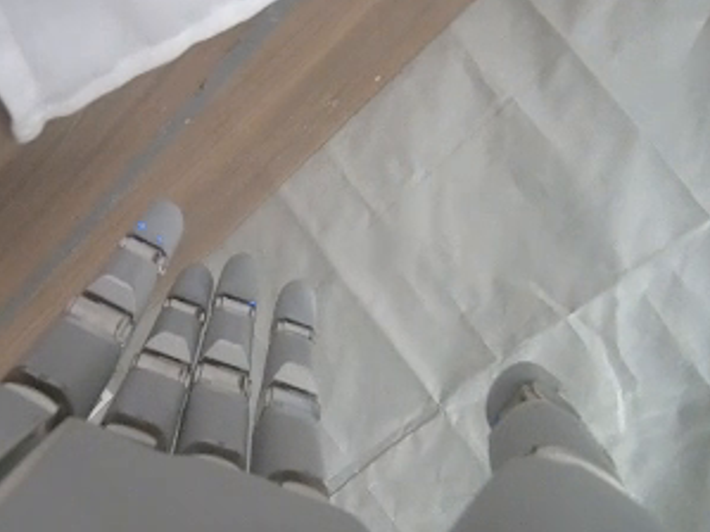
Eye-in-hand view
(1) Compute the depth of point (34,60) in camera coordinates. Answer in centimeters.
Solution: 15.7 cm
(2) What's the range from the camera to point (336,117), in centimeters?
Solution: 46.0 cm
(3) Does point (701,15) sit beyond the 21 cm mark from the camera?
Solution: yes
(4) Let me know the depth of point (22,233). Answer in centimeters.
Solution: 22.8 cm
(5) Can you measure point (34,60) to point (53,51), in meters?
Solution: 0.007 m
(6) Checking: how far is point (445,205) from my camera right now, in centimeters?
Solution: 50.0 cm
